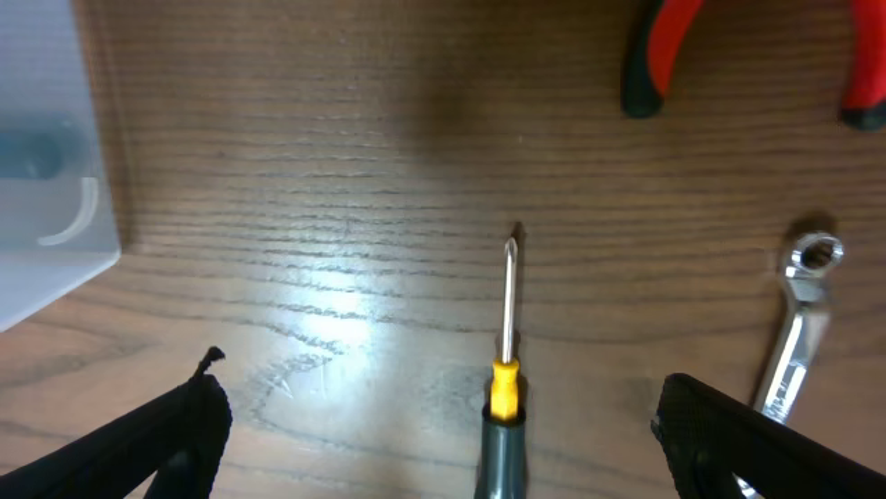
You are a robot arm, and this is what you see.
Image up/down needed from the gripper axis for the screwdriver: down
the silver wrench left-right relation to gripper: right
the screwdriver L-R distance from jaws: right 2.6 centimeters
